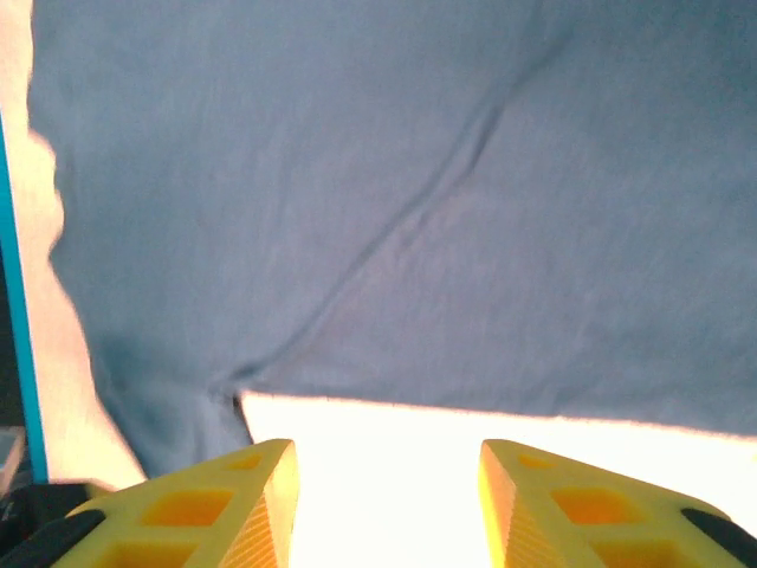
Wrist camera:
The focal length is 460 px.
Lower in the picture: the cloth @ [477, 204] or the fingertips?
In the picture, the fingertips appear lower than the cloth @ [477, 204].
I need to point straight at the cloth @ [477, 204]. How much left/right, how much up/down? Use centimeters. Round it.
Go 5 cm right and 1 cm up.
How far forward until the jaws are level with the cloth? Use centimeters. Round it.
16 cm in the pointing direction.
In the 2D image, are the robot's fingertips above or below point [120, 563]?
The robot's fingertips appear above point [120, 563] in the 2D image.
